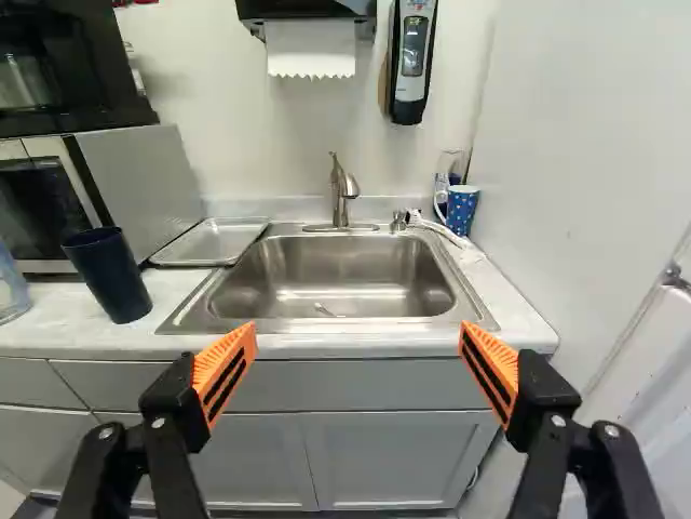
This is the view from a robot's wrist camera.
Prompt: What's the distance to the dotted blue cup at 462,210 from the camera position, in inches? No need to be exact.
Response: ~28 inches

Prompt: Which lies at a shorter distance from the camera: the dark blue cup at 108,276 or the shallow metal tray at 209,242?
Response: the dark blue cup

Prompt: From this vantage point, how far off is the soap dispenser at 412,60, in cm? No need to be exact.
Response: ~60 centimetres

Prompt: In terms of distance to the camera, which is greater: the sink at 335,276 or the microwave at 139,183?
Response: the sink

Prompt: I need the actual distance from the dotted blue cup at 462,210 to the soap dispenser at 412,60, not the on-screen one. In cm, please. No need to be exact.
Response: ~39 centimetres

